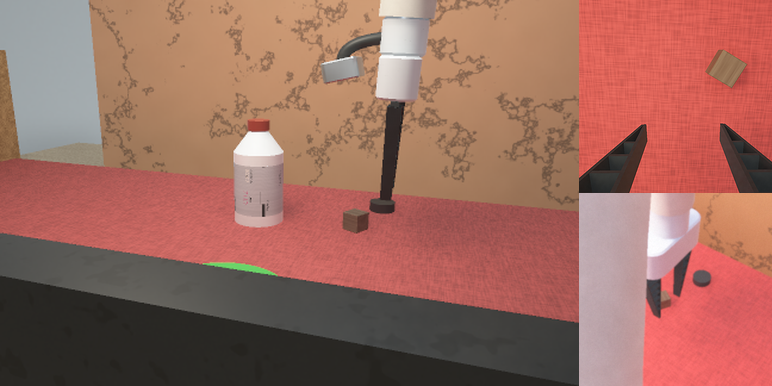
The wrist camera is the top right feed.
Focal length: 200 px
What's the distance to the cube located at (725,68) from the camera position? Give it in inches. 6.6 inches
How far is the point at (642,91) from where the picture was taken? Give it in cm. 20.0 centimetres
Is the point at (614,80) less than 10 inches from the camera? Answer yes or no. Yes
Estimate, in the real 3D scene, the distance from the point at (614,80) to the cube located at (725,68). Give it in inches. 4.3 inches
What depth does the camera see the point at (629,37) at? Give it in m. 0.188 metres
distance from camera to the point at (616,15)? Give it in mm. 184 millimetres
